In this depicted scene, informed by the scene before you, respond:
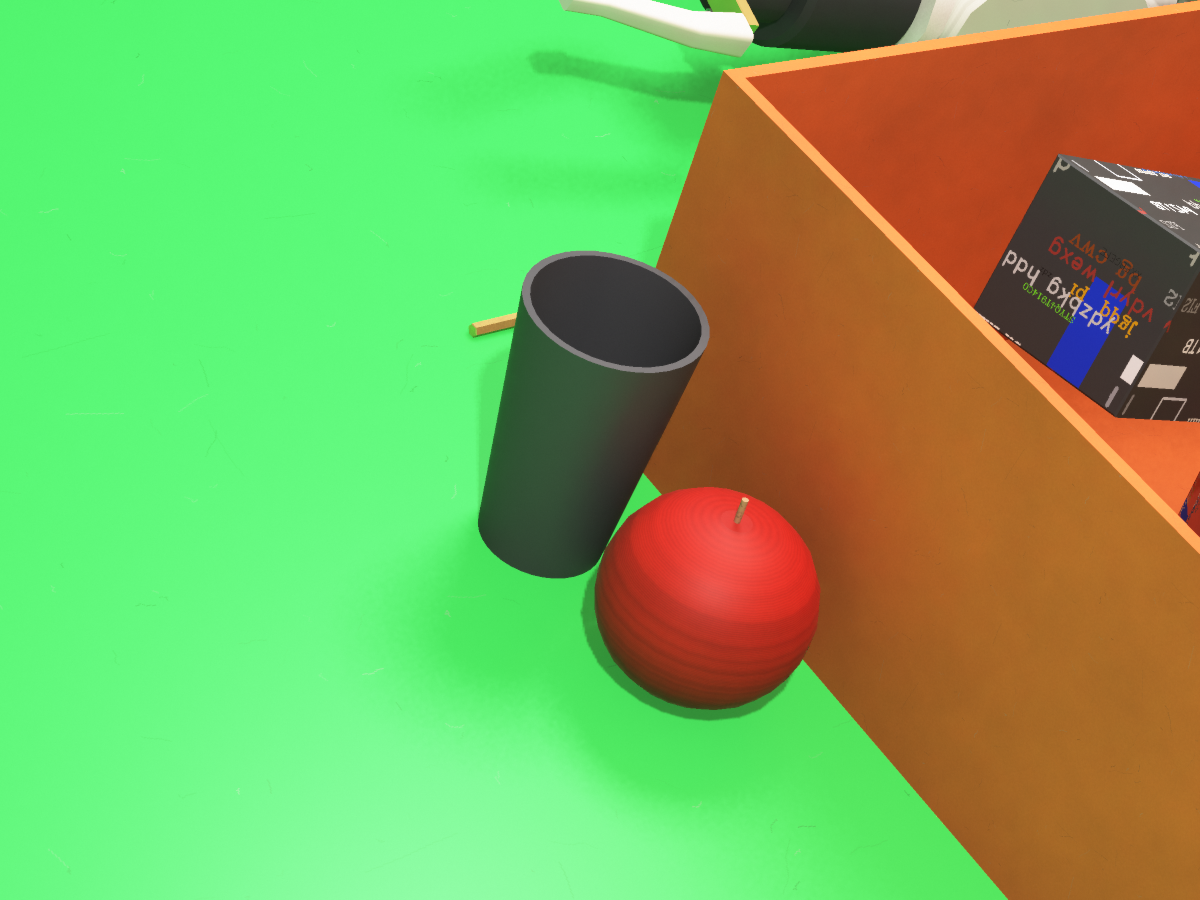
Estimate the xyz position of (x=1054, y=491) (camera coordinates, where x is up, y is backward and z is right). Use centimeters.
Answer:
(-1.4, -106.5, 15.1)

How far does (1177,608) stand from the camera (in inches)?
40.49

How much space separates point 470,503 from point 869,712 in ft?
0.560

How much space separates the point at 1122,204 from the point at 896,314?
86 mm

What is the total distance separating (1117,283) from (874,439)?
10.1 centimetres

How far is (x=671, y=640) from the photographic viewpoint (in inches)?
43.70

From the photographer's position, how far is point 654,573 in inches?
43.77

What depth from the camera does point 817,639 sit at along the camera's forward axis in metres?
1.182

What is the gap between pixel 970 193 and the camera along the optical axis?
4.251 ft

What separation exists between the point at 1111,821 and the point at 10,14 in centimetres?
60.9

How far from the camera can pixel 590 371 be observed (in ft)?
3.663

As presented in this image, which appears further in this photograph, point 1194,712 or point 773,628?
point 773,628

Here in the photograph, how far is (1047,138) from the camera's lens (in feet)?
4.268

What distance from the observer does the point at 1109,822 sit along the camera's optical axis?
3.520ft

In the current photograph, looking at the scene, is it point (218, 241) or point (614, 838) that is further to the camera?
point (218, 241)

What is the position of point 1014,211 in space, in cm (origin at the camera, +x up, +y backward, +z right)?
(9.8, -132.2, 17.1)

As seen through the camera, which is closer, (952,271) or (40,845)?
(40,845)
